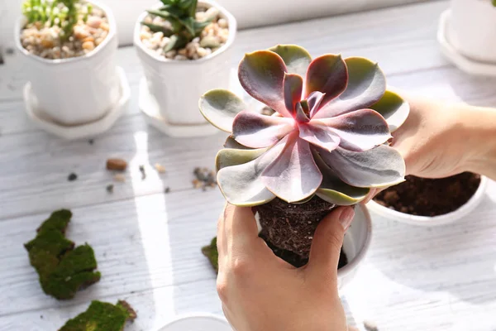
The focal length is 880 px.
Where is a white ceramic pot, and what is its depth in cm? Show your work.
Location: (435, 218)
Edge pixels: (372, 212), (483, 198)
Span in the image = sqrt((483 - 372)**2 + (212 - 198)**2) = 112 px
True span ~ 9.8 cm
Distance from the camera = focal length * true span / span in the image = 880 * 9.8 / 112 = 77.0 cm
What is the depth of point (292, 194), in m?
0.551
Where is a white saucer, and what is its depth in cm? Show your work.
Location: (81, 127)
Edge pixels: (32, 120), (125, 107)
Span in the image = sqrt((125 - 32)**2 + (120 - 107)**2) = 94 px
True span ~ 9.1 cm
Distance from the camera = focal length * true span / span in the image = 880 * 9.1 / 94 = 85.2 cm
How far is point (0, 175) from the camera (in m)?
0.832
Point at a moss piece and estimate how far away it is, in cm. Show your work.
Location: (61, 259)
Edge pixels: (45, 220), (75, 294)
Span in the image = sqrt((75 - 45)**2 + (294 - 220)**2) = 80 px
True span ~ 6.9 cm
Distance from the camera = focal length * true span / span in the image = 880 * 6.9 / 80 = 75.9 cm
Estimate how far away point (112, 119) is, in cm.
85.8
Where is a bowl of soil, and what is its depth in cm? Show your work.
Location: (431, 199)
Edge pixels: (369, 208), (484, 191)
Span in the image = sqrt((484 - 369)**2 + (208 - 191)**2) = 116 px
True span ~ 10.5 cm
Distance from the camera = focal length * true span / span in the image = 880 * 10.5 / 116 = 79.7 cm
